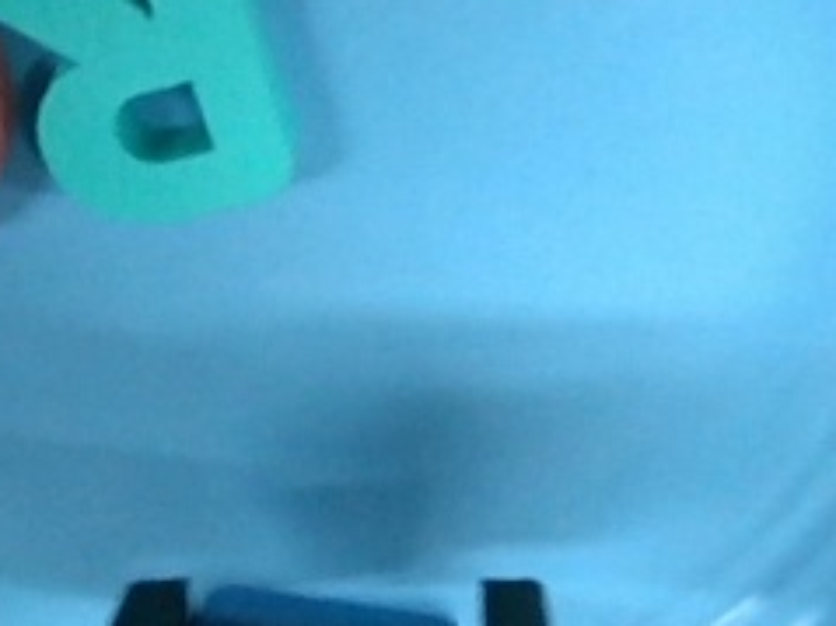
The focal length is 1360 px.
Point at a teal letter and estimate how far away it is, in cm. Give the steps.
Position in the image: (162, 124)
Edge pixels: (48, 89), (259, 25)
Size in the image = √((259 − 48)² + (89 − 25)²) = 220 px
Actual size ≈ 2.2 cm
Depth = focal length × actual size / size in the image = 1360 × 2.2 / 220 = 13.6 cm
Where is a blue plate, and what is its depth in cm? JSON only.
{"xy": [722, 271], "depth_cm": 16.1}
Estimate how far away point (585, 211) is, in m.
0.157
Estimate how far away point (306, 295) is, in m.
0.159
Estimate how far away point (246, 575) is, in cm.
17.5
